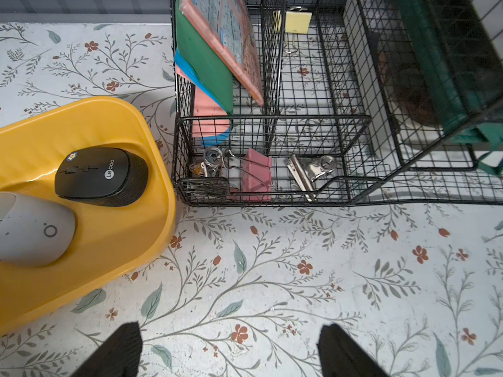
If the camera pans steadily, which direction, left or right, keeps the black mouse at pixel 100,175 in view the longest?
left
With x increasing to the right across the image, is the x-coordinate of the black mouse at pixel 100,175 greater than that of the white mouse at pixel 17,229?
yes
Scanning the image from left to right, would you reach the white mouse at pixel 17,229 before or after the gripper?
before
